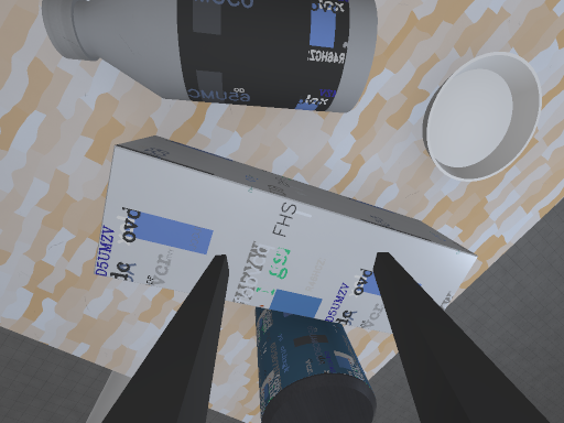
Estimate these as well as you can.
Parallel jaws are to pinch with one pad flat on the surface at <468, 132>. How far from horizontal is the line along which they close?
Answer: around 90°
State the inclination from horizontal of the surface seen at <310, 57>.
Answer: around 14°
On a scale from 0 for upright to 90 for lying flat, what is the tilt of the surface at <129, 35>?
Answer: around 58°
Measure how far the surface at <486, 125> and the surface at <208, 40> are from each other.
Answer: around 23 centimeters
